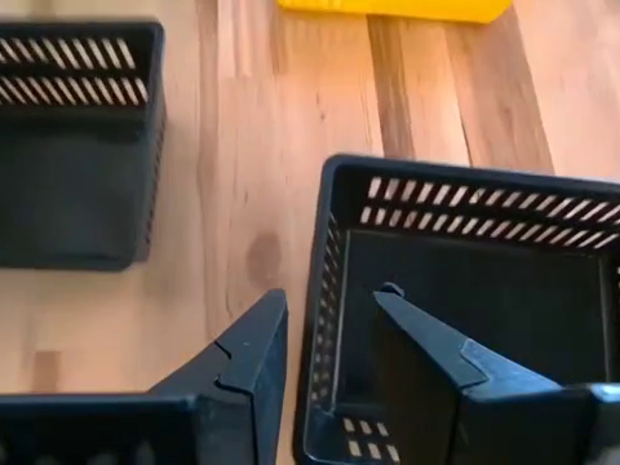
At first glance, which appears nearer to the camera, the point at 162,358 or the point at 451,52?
the point at 162,358

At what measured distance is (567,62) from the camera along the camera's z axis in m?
0.242

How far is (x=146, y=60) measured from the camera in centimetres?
19.3

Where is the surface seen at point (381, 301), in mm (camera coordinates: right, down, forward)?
(16, 16, 98)

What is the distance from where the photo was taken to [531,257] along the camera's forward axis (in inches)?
8.27

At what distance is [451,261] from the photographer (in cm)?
20.8

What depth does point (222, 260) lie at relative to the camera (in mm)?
205

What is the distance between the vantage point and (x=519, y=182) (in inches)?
6.47

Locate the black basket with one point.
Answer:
[490, 310]

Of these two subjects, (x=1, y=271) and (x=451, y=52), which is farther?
(x=451, y=52)

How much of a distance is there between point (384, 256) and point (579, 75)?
0.506 feet

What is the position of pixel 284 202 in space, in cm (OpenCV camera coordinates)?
(-1.3, -1.5, 21.5)

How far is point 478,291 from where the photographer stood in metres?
0.205

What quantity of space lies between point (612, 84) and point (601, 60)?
0.053ft

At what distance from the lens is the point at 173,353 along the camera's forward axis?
19.3 cm

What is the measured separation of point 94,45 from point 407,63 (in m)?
0.163

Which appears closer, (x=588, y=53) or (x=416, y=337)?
(x=416, y=337)

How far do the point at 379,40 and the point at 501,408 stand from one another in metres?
0.233
